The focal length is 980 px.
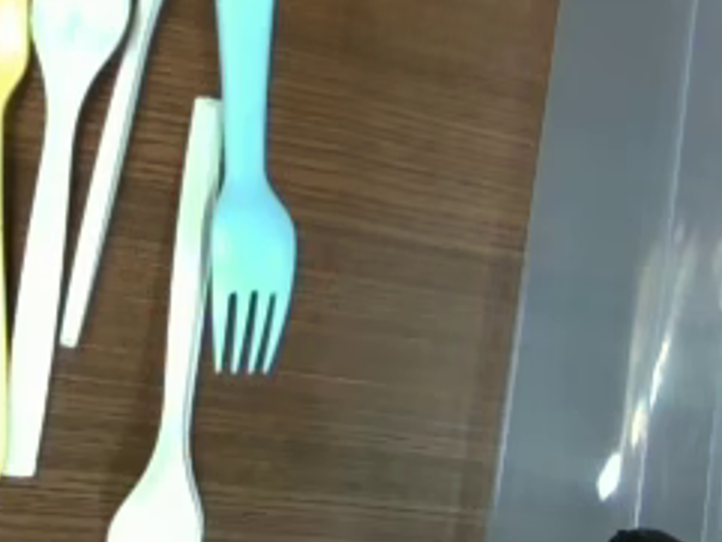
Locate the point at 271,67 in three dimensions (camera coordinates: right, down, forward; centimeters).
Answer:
(-2.8, -6.2, 29.3)

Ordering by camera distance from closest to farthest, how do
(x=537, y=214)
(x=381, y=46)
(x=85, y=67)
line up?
1. (x=85, y=67)
2. (x=381, y=46)
3. (x=537, y=214)

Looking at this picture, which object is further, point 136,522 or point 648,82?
point 648,82

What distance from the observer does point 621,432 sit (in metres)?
0.317

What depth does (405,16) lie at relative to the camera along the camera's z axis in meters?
0.316

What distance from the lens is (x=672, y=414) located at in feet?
0.849

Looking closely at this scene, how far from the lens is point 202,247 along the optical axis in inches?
10.77

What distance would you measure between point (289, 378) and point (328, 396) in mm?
13

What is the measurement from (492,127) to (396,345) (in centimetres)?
7.9

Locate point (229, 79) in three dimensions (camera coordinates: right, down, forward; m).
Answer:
(-0.039, -0.056, 0.283)

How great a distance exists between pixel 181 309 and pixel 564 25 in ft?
0.544

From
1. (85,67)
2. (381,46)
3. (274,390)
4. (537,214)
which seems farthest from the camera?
(537,214)

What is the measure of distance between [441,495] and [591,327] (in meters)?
0.069

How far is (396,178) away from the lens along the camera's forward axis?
1.016ft

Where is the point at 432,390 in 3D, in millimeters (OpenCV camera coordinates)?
(20, 36, 309)

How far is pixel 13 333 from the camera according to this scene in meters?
0.248

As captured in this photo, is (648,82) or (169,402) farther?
(648,82)

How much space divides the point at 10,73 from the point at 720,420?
19.4 cm

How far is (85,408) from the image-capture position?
259 millimetres

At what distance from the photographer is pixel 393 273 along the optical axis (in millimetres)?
306

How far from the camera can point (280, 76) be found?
294 mm

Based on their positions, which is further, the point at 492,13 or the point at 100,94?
the point at 492,13
